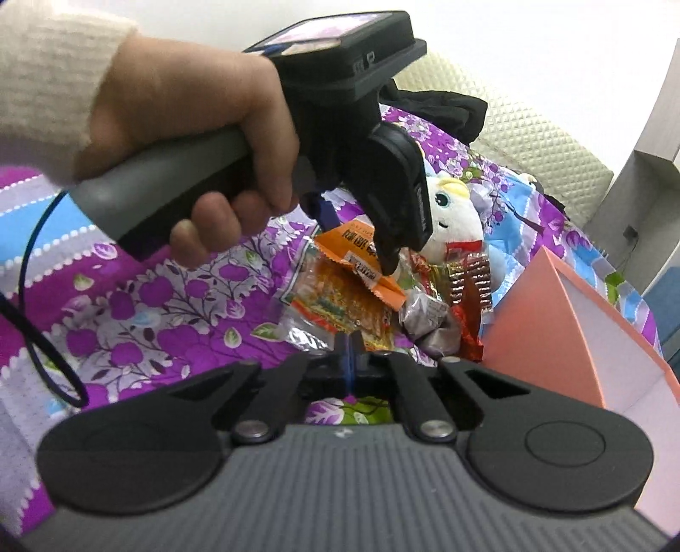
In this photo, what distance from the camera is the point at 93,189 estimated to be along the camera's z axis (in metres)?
0.09

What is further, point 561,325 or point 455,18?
point 455,18

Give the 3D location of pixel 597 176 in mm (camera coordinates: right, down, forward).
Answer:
(1571, -545, 1445)

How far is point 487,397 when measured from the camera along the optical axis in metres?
0.06

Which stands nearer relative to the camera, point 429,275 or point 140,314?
point 140,314

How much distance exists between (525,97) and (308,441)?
2.11 metres

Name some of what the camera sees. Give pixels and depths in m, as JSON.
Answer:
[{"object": "open pink box", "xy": [539, 314], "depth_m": 0.213}, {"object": "silver packet", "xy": [429, 322], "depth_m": 0.254}]

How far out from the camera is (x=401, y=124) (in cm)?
63.7

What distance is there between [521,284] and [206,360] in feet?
1.01

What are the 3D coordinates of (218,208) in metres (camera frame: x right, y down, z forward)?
(-0.053, -0.023, 0.123)

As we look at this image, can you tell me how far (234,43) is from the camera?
4.517ft

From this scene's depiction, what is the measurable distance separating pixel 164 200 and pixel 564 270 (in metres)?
0.38

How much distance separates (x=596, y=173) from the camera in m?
1.44

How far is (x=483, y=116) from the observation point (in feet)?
3.15

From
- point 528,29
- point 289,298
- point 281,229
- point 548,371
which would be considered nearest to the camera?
point 548,371

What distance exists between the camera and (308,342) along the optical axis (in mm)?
212

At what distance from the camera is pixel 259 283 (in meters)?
0.24

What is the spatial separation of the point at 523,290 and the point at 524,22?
2071 millimetres
